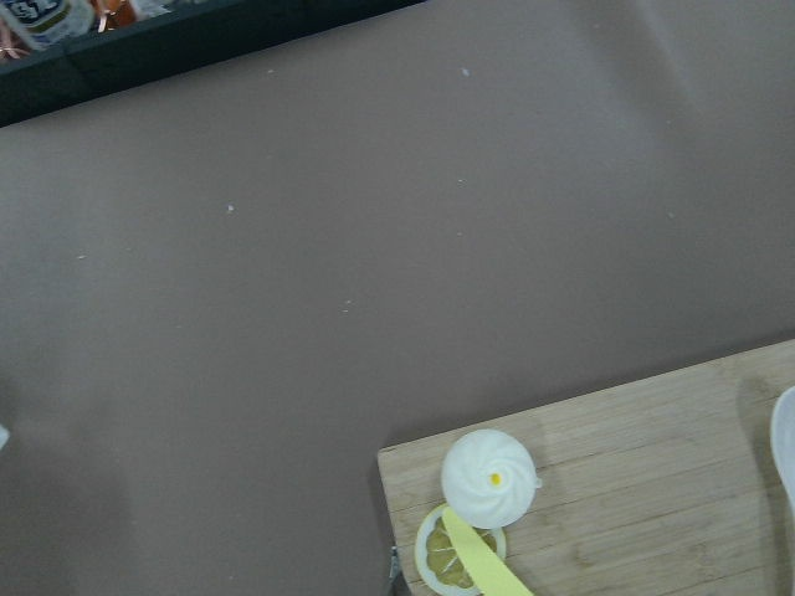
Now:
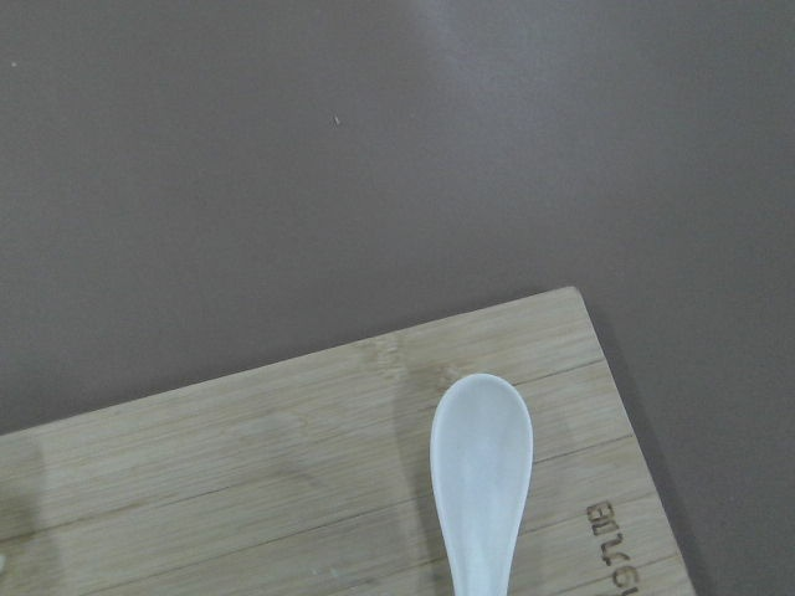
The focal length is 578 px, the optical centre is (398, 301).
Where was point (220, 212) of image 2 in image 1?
[607, 278]
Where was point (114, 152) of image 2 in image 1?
[535, 239]
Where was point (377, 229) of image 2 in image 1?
[707, 288]
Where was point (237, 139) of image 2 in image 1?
[611, 229]
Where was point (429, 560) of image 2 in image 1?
[764, 486]
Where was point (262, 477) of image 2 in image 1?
[665, 439]
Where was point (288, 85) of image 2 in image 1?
[638, 191]
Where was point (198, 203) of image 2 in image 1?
[592, 272]
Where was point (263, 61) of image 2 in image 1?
[620, 174]
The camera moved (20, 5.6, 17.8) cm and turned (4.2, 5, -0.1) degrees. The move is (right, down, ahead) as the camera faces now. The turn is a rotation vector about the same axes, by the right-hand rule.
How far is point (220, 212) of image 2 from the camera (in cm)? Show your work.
In image 1: (607, 278)
Lens distortion: small
Without the rotation = (607, 278) rotated by (-4.2, -5, 0.1) degrees = (552, 321)
Parallax in x = 552 − 220 = 332 px
Pixels from centre = 552 − 398 = 154 px
Depth = (focal length × move right − pixels from centre × move ahead) / parallax = (578 × 20 − 154 × 17.8) / 332 = (11560 − 2741.2) / 332 = 8818.8 / 332 = 26.6 cm
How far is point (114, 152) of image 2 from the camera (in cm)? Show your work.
In image 1: (535, 239)
Lens distortion: small
Without the rotation = (535, 239) rotated by (-4.2, -5, 0.1) degrees = (482, 282)
Parallax in x = 482 − 114 = 368 px
Pixels from centre = 482 − 398 = 84 px
Depth = (focal length × move right − pixels from centre × move ahead) / parallax = (578 × 20 − 84 × 17.8) / 368 = (11560 − 1495.2) / 368 = 10064.8 / 368 = 27.3 cm
